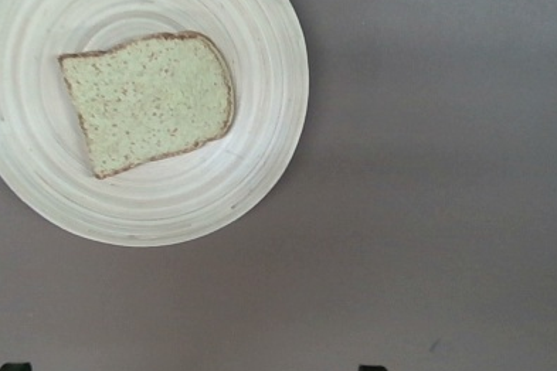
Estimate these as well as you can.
Q1. Let me know whether the toast exceeds 7.5 centimeters in width. Yes or no?
A1. yes

Q2. How much distance separates the camera from the plate?
A2. around 47.7 centimeters

